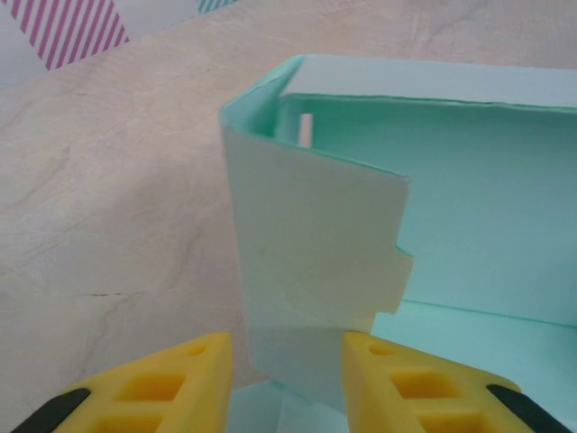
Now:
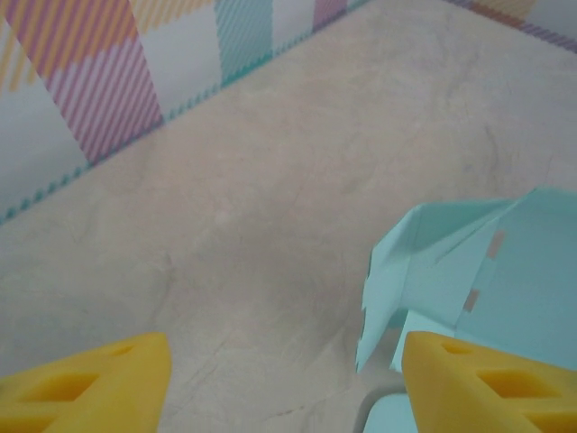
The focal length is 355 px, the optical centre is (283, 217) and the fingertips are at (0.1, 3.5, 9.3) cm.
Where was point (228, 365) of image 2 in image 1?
[71, 244]
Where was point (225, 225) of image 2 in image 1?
[132, 129]
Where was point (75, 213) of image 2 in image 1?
[9, 106]
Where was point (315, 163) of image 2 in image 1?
[248, 85]
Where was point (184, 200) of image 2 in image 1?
[106, 105]
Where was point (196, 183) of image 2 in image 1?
[125, 93]
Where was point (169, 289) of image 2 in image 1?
[54, 174]
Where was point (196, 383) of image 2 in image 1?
[35, 254]
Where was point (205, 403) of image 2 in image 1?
[34, 271]
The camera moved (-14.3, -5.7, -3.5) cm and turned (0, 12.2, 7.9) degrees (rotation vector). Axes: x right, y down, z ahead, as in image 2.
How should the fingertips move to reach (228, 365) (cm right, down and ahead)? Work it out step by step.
In image 1: (71, 244)
Lens distortion: small
With the camera's turn undone = (71, 244) rotated by (0, -12.2, -7.9) degrees = (-41, 288)
Shift in x = -41 − 228 = -269 px
Pixels from centre = -41 − 283 = -324 px
Depth = (focal length × move right − pixels from centre × move ahead) ÷ shift = (355 × (-14.3) − (-324) × (-3.5)) ÷ (-269) = (-5076.5 − 1134) ÷ (-269) = -6210.5 ÷ (-269) = 23.1 cm
Right of the camera = (x − centre x) × depth ÷ focal length = (228 − 283) × 23.1 ÷ 355 = -3.6 cm
Down from the camera = (y − centre y) × depth ÷ focal length = (365 − 217) × 23.1 ÷ 355 = 9.6 cm
Offset = (right, down, depth) − fingertips = (-3.6, 9.6, 23.1) − (0.1, 3.5, 9.3) = (-3.7, 6.1, 13.8) cm
If I closed now, would that point be between the fingertips? no
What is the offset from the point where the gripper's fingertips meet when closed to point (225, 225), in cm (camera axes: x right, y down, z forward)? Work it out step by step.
In image 1: (132, 129)
Lens distortion: small
With the camera's turn undone = (132, 129) rotated by (0, -12.2, -7.9) degrees = (20, 148)
Shift in x = 20 − 225 = -205 px
Pixels from centre = 20 − 283 = -263 px
Depth = (focal length × move right − pixels from centre × move ahead) ÷ shift = (355 × (-14.3) − (-263) × (-3.5)) ÷ (-205) = (-5076.5 − 920.5) ÷ (-205) = -5997 ÷ (-205) = 29.3 cm
Right of the camera = (x − centre x) × depth ÷ focal length = (225 − 283) × 29.3 ÷ 355 = -4.8 cm
Down from the camera = (y − centre y) × depth ÷ focal length = (225 − 217) × 29.3 ÷ 355 = 0.7 cm
Offset = (right, down, depth) − fingertips = (-4.8, 0.7, 29.3) − (0.1, 3.5, 9.3) = (-4.9, -2.8, 20.0) cm
If I closed now, would that point be between the fingertips? no
